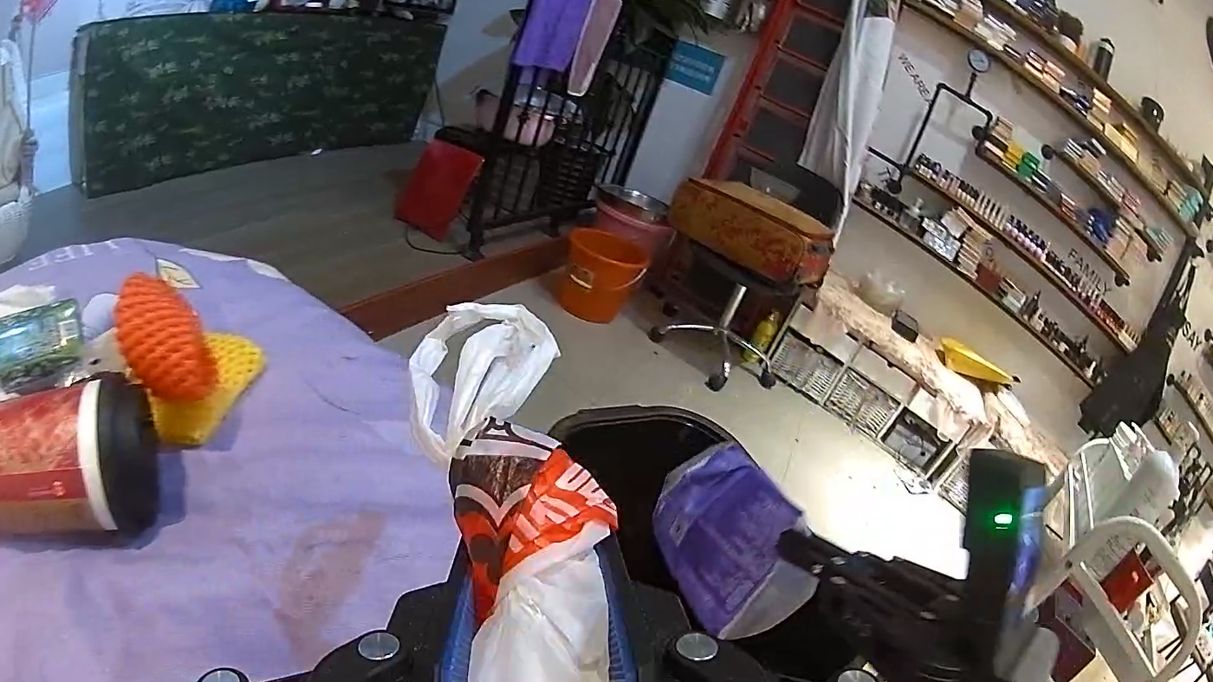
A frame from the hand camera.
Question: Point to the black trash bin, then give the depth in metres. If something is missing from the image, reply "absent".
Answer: [619, 439], 0.47 meters

